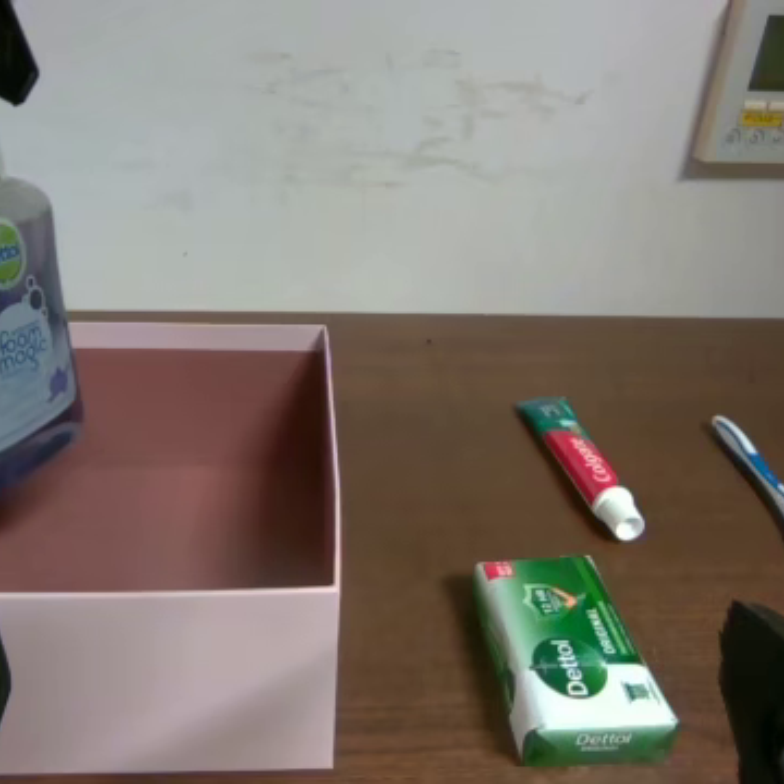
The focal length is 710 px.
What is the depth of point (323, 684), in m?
0.235
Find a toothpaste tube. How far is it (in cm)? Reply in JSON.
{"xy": [547, 412], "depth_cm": 46.4}
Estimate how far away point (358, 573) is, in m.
0.347
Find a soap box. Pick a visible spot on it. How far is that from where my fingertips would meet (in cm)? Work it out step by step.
Where the fingertips would meet: at (342, 648), depth ≈ 9.5 cm
Soap box: at (584, 700), depth ≈ 25.5 cm
Ahead = object depth - fingertip depth = 25.5 - 9.5 = 16.0 cm
Right of the fingertips ≈ 8.7 cm
Down from the fingertips ≈ 7.8 cm
Straight-line distance = √(ahead² + right² + down²) = √(16.0² + 8.7² + 7.8²) = 19.8 cm
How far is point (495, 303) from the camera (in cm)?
64.2
